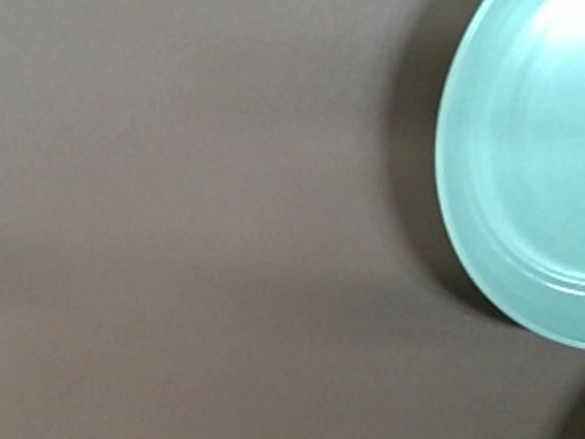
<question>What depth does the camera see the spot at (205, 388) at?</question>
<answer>14.0 inches</answer>
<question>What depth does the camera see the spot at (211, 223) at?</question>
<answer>13.1 inches</answer>
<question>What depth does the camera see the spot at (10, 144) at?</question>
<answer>12.0 inches</answer>
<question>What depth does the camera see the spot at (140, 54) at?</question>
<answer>12.0 inches</answer>
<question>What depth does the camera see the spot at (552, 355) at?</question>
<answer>15.1 inches</answer>
